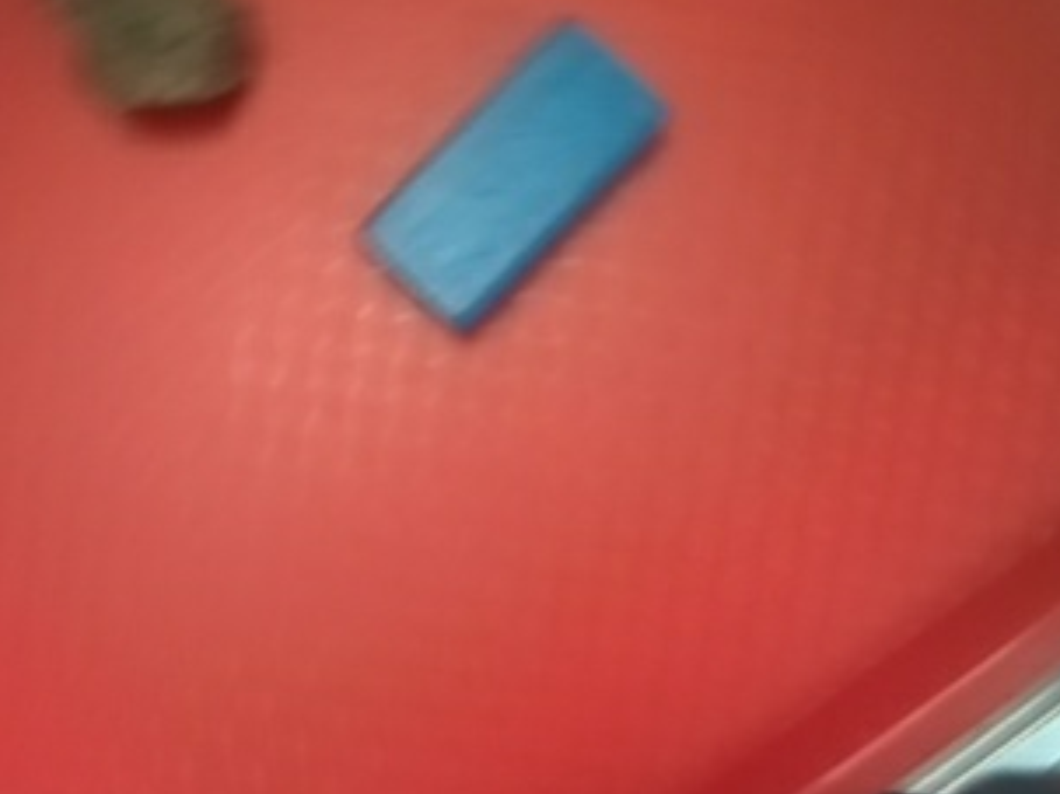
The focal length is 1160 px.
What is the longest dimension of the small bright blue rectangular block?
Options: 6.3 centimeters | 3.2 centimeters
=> 6.3 centimeters
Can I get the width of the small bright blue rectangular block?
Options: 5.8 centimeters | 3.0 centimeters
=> 3.0 centimeters
